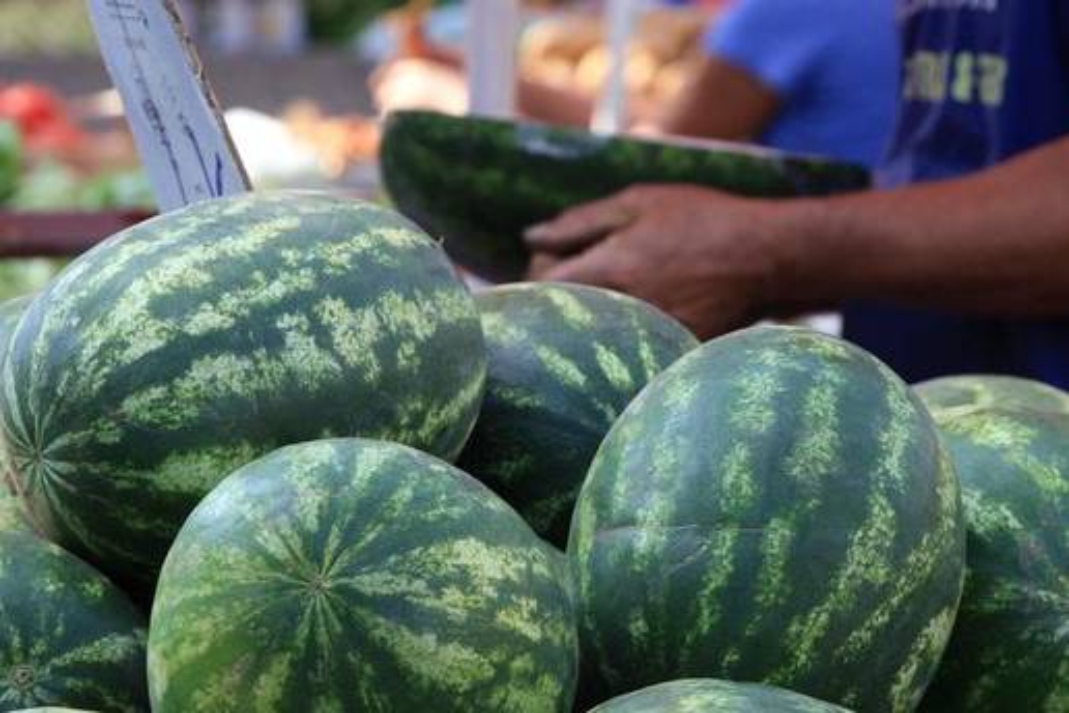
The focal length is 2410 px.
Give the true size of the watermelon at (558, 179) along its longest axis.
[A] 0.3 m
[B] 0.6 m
A
